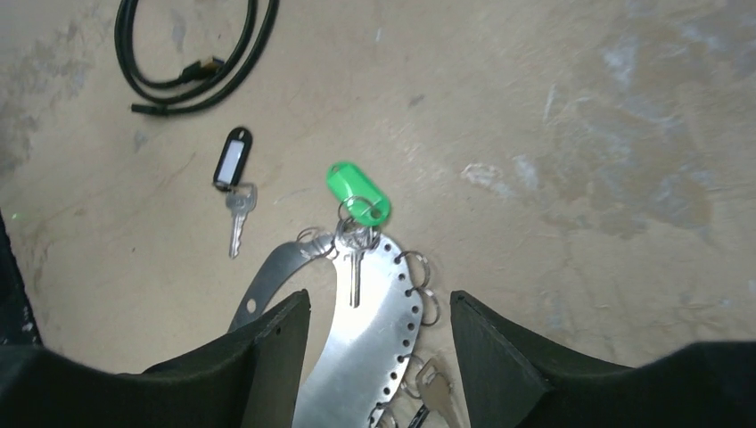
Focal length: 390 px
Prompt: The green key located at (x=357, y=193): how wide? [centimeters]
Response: 2.1 centimeters

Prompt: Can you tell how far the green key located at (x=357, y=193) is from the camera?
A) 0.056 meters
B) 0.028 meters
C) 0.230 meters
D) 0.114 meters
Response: C

